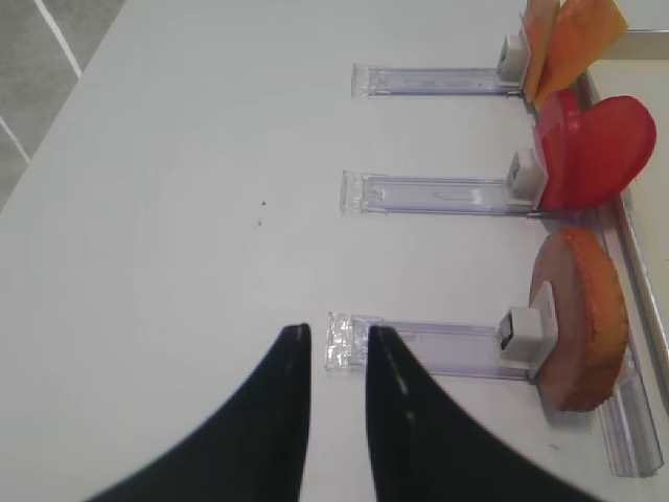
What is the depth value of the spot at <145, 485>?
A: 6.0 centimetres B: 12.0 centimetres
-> A
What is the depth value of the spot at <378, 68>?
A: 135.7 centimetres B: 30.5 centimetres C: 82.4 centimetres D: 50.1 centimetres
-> D
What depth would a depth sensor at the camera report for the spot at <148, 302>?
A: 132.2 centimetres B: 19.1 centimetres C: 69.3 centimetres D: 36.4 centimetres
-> D
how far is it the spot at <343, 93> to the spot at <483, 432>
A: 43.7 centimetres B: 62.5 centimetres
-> A
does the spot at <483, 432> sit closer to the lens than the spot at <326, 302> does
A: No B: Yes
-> B
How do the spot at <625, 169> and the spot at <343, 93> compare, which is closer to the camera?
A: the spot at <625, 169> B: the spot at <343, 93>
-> A
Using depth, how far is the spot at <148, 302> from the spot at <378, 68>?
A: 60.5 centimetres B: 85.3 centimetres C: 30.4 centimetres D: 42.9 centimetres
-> C
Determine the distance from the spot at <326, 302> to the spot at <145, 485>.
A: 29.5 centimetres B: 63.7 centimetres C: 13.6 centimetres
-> A
